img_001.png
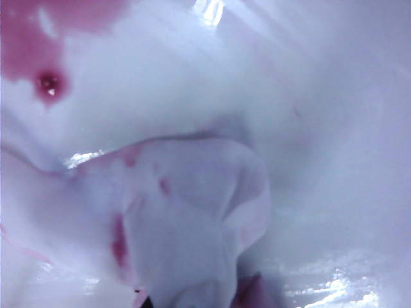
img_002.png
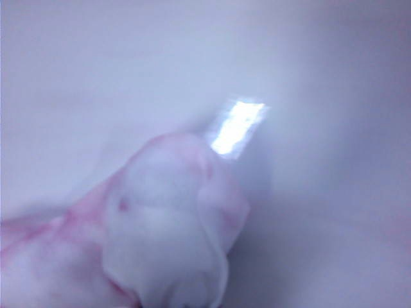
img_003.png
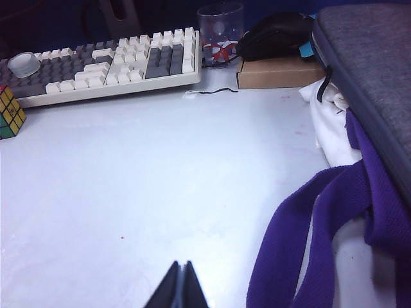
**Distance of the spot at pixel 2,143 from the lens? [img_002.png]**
11.9 centimetres from the camera.

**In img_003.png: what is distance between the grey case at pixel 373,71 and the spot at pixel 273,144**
I'd say 12.7 centimetres.

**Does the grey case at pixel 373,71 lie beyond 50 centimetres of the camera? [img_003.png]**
no

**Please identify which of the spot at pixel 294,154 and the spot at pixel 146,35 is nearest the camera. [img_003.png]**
Pretty sure it's the spot at pixel 294,154.

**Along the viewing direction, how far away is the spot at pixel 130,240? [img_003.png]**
Maybe 26.5 centimetres.

